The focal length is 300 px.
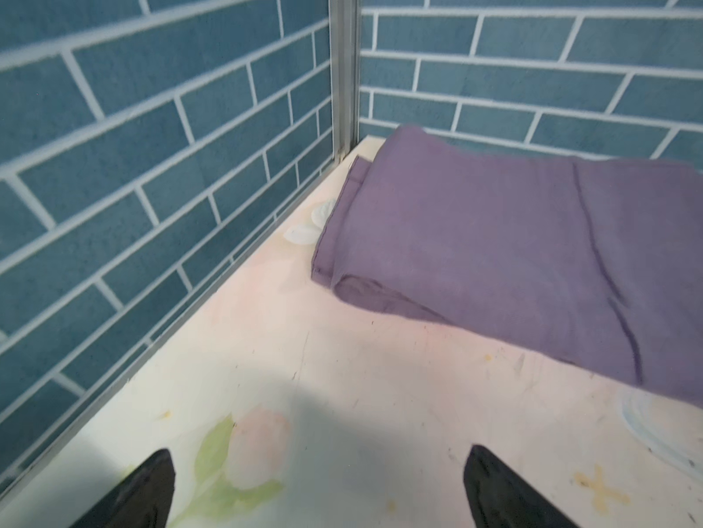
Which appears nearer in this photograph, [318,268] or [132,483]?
[132,483]

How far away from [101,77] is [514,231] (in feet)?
1.05

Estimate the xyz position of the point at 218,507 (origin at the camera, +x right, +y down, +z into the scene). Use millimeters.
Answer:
(-75, 127, 151)

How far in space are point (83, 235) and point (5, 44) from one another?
0.10 m

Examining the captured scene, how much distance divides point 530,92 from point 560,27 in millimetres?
54

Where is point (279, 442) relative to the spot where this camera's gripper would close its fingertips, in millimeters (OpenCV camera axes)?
(-34, 48, 85)

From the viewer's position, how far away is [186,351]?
21.4 centimetres

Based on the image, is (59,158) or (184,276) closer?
(59,158)

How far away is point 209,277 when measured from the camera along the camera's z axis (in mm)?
320

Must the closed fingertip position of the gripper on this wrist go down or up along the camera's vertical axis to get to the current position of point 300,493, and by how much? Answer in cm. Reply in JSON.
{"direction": "down", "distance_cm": 6.5}

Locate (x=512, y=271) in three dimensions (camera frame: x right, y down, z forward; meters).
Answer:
(0.119, 0.006, 0.236)

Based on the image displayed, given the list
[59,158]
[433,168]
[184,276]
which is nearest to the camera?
[59,158]

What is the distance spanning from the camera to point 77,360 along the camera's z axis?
0.21 m

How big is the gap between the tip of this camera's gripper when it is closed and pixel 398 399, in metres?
0.12

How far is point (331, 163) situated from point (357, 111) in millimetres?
85

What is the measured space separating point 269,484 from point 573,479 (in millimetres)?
170

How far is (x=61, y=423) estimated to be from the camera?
20.8 cm

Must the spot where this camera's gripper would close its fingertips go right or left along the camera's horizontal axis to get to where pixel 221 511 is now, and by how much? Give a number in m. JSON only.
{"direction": "left", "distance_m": 0.061}

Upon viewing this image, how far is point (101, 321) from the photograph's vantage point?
21.9 cm

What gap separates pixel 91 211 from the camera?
0.19 metres

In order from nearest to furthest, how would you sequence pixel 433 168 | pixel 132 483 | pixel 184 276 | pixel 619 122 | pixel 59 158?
pixel 132 483
pixel 59 158
pixel 184 276
pixel 433 168
pixel 619 122

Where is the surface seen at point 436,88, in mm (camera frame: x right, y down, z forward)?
(104, -206, 400)

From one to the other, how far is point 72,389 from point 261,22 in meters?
0.35

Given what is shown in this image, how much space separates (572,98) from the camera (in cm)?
35.8

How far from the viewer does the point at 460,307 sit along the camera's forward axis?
0.703 ft

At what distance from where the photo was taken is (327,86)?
0.43m

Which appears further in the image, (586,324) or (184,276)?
(184,276)
